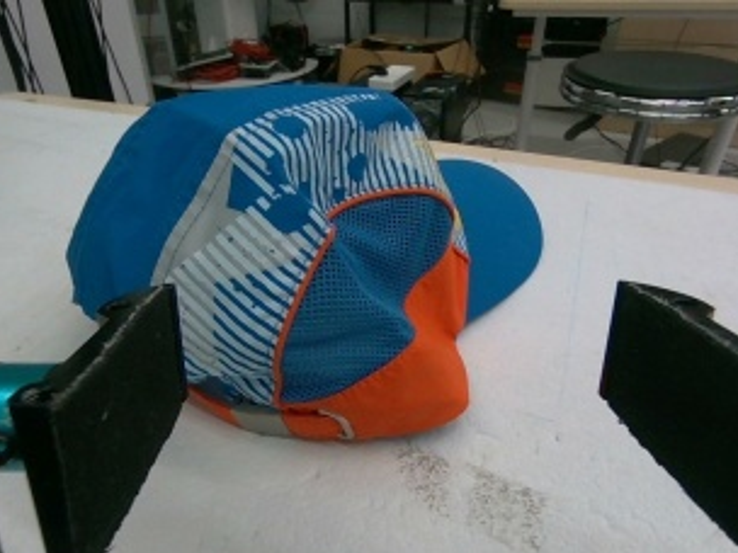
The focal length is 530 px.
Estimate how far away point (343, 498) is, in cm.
17.4
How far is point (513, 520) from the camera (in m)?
0.17
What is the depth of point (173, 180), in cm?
17.3
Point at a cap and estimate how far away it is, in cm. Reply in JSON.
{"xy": [277, 202], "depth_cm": 16.0}
